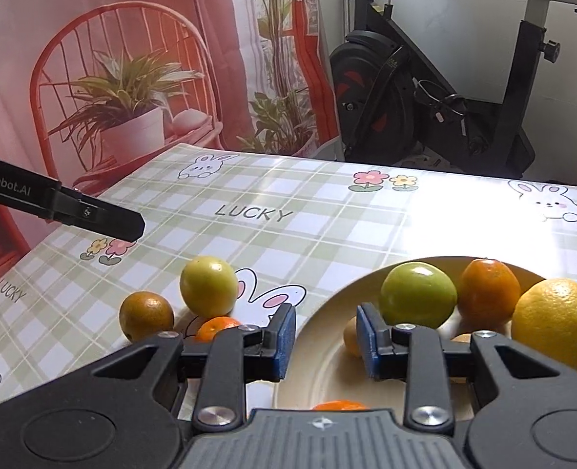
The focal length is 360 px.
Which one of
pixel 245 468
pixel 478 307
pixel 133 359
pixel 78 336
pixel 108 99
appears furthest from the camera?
pixel 108 99

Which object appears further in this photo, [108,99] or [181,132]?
[181,132]

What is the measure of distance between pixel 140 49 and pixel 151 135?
18.3 cm

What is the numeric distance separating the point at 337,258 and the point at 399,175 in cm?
15.2

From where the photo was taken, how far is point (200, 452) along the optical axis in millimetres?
49

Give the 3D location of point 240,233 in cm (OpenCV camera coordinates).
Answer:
(-4.8, -0.1, 36.2)

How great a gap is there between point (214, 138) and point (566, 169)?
1.069m

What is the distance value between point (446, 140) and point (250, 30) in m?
0.636

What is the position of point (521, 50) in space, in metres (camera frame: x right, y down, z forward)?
(0.521, -0.419, 0.626)

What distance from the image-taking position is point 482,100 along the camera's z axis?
0.803m

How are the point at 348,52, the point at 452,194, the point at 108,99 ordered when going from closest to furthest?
the point at 452,194
the point at 108,99
the point at 348,52

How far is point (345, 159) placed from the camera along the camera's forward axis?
4.446ft

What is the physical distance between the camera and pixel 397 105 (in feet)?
3.443

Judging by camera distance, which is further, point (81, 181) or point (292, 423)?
point (81, 181)

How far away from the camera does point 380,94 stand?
3.481ft

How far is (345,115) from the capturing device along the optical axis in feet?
4.099

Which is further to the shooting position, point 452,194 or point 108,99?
point 108,99

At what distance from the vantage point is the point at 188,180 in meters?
0.495

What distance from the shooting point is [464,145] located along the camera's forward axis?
2.834 ft

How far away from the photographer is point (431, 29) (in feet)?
3.552

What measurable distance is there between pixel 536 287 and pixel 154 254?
0.337 meters

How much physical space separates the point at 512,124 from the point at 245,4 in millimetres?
728

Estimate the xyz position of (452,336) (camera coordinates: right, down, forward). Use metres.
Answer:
(0.102, 0.065, 0.208)
